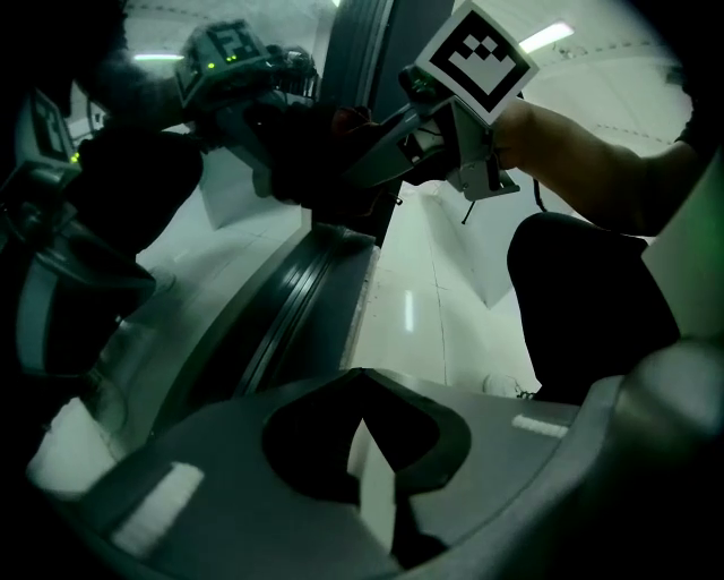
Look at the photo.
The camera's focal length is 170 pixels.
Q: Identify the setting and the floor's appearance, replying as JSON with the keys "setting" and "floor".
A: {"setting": "indoor room with strip lights", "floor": "pale, shiny and tiled"}
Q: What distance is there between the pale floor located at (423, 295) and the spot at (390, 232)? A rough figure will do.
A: The distance is about 352 millimeters.
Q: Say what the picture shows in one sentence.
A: A person's arm reaches towards a hand-held device with a black-and-white square marker beside a dark, glossy panel in a brightly lit room with a pale floor.
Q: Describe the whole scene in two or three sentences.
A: A wide-angle view from a gripper looks out over a shiny pale floor, with a dark vertical panel or frame in the middle that seems to reflect part of the scene. A bare forearm reaches in from the right towards a hand-held device carrying a black-and-white square marker, and similar devices with markers appear on the left. Dark rounded shapes, possibly the person's legs, are on both sides, and bright strip lights show overhead.
